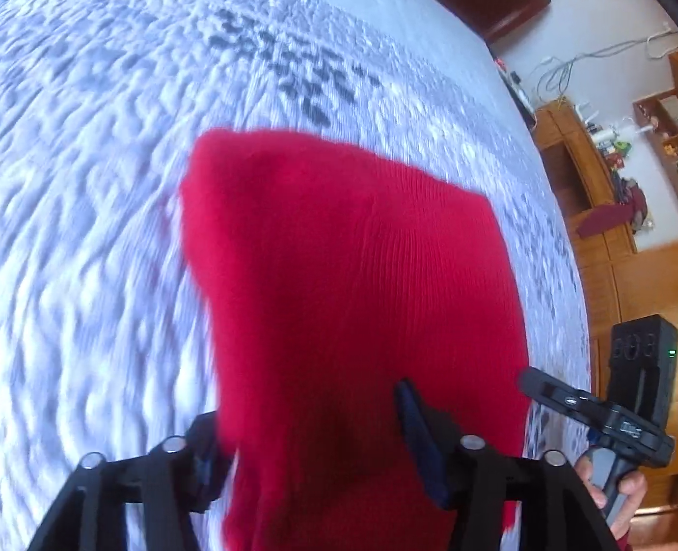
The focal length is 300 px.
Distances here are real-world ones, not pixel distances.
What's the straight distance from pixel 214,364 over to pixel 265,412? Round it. ~0.03 m
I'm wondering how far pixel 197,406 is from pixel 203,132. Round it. ~0.14 m
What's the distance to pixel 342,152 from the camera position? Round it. ~0.17 m
